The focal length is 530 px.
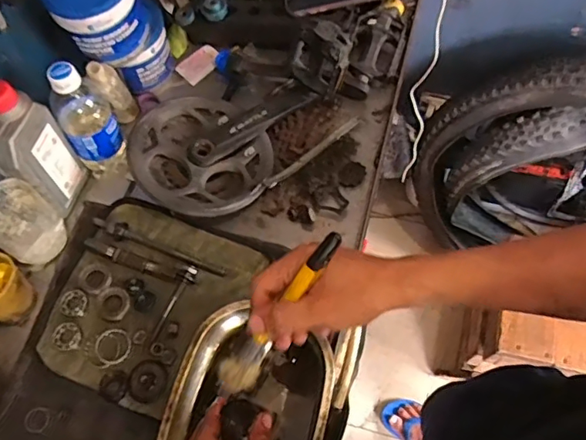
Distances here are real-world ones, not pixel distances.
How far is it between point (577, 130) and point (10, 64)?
3.358ft

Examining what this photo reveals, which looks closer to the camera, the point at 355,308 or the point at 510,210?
the point at 355,308

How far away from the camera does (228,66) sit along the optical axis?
73.9 cm

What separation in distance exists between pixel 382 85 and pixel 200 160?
280mm

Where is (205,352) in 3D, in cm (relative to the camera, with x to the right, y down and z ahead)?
(-9.2, 13.9, 55.6)

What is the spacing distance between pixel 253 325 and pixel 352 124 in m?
0.369

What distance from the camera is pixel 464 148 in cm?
127.0

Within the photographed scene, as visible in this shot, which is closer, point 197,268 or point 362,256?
point 362,256

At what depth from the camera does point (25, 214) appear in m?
0.626

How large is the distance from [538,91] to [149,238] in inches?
31.96

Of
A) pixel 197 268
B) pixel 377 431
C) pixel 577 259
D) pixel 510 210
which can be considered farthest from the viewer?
pixel 510 210

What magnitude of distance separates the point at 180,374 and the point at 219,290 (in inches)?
4.28

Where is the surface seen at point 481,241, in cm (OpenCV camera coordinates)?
(50.0, 5.6, 140.6)

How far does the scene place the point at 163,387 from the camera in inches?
22.39

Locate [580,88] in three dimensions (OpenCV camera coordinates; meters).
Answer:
(0.543, -0.249, 1.003)

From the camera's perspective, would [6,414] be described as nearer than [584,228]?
No

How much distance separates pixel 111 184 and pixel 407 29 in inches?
18.29

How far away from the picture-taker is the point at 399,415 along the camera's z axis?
130.5 cm

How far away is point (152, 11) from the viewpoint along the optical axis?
2.304ft

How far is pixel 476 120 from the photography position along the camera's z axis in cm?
113.6

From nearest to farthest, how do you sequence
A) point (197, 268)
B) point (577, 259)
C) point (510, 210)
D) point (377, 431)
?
point (577, 259) < point (197, 268) < point (377, 431) < point (510, 210)

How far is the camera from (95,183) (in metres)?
0.699

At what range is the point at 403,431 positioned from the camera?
129.4 centimetres
